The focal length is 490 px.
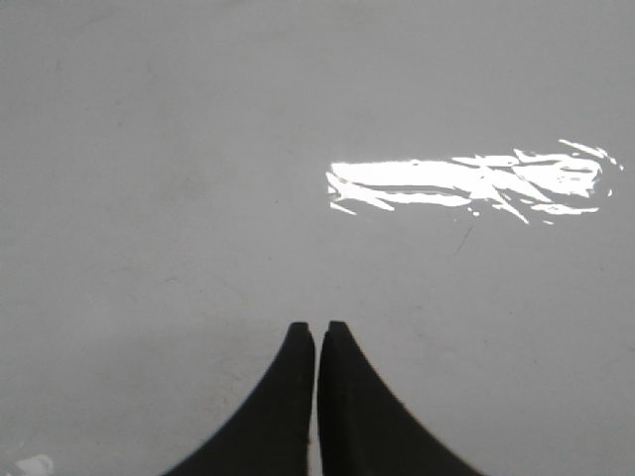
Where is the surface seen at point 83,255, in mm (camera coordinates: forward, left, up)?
(220, 105, -17)

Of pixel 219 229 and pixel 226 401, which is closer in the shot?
pixel 226 401

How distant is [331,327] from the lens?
0.351ft

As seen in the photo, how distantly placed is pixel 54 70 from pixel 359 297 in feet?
0.639

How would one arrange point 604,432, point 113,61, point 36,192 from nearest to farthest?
point 604,432 < point 36,192 < point 113,61

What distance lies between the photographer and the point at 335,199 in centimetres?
23.2

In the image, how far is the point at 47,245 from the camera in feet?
0.728

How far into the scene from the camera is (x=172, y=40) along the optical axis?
0.264m

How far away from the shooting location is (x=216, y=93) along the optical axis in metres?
0.252

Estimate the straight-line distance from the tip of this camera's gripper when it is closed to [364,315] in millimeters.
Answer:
100

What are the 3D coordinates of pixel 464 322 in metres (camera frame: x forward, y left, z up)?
(0.212, -0.063, -0.045)

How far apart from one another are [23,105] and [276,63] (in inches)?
5.06

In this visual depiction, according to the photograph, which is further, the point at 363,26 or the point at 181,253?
the point at 363,26

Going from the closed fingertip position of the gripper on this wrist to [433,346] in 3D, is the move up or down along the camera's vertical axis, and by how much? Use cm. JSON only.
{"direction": "down", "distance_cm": 2.2}

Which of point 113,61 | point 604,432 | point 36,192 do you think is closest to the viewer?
point 604,432

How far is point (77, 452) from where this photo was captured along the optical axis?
0.194 m

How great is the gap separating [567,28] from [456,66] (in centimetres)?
6.7

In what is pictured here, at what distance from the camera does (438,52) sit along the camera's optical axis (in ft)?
0.863

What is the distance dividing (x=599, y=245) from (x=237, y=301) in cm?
16.5

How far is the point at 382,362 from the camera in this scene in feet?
0.678

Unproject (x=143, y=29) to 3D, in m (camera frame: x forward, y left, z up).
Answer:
(0.266, 0.094, 0.102)

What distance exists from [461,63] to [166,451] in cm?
23.0

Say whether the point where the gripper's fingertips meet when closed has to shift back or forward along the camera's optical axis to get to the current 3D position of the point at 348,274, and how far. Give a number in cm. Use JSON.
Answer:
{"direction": "forward", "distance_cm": 10.3}

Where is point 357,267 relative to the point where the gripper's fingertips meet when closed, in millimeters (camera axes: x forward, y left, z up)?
(104, -18, 11)

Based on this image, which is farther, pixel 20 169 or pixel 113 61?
pixel 113 61

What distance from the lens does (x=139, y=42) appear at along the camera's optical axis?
0.263 m
